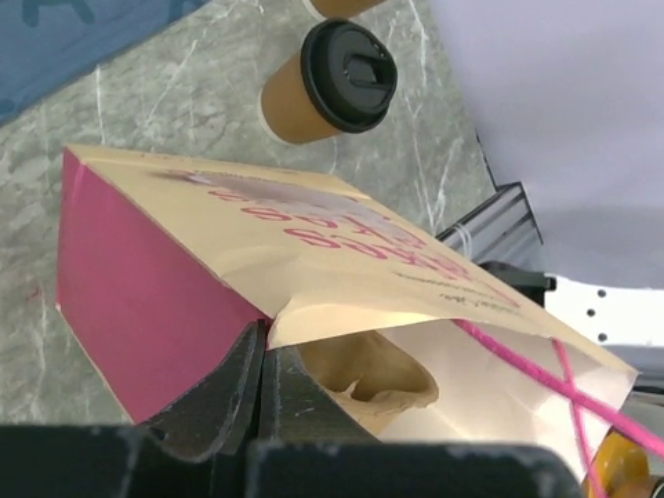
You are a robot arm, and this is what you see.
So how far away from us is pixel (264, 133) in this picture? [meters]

Somewhere near 0.485 meters.

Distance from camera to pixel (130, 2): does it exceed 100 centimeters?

No.

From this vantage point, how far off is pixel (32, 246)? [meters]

It's roughly 0.346 meters from the lens.

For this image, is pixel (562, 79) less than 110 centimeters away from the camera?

Yes.

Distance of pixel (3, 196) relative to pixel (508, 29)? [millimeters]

I'd say 586 millimeters.

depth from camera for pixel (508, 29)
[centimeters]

Roughly 67.2 centimeters from the viewpoint.

